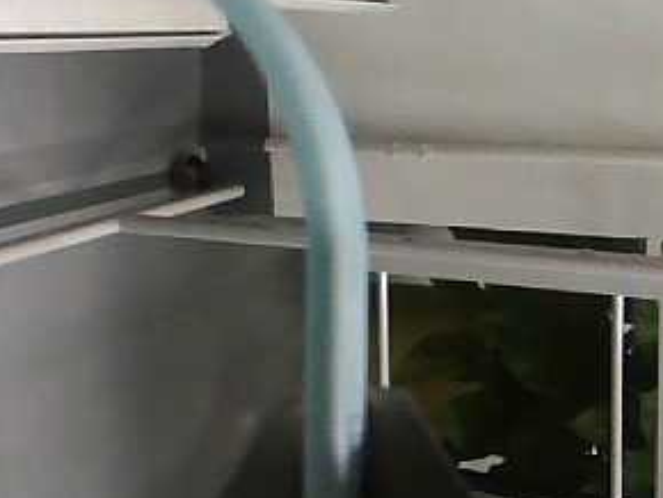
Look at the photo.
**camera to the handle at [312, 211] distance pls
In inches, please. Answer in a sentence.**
Looking through the camera, the handle at [312, 211] is about 4.0 in away.

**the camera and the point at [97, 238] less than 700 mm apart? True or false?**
false

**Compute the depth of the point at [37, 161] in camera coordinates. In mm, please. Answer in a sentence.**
The distance between the lens and the point at [37, 161] is 1349 mm.

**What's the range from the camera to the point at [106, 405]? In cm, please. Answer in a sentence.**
The point at [106, 405] has a depth from the camera of 150.9 cm.

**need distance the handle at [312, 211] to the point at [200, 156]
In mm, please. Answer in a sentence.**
The Euclidean distance from the handle at [312, 211] to the point at [200, 156] measures 1552 mm.

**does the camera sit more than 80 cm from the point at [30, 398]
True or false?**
true

